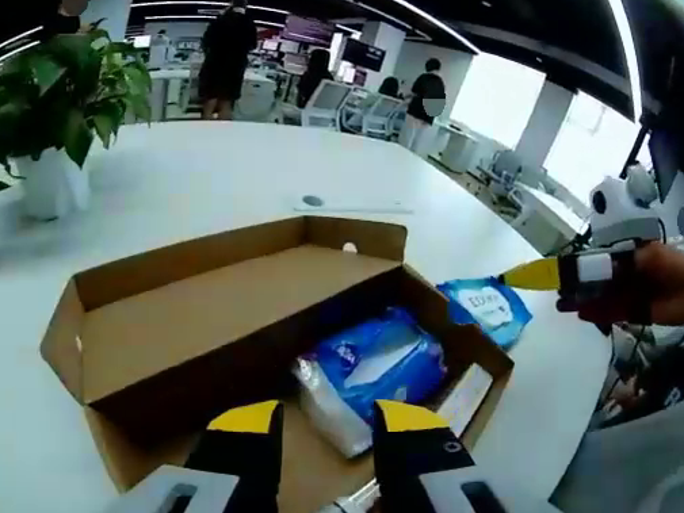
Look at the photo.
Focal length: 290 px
Prompt: Is it the case that the big white worktop at x=157, y=186 is closer to the camera than the point at x=499, y=71? Return a boolean.
Response: true

Prompt: Depth estimate for the shoe box at x=279, y=348, please. Roughly is fine.
Response: around 0.2m

Prompt: How far away from the viewer does the point at x=390, y=41 sit? Roughly is fine.
Response: around 5.3m

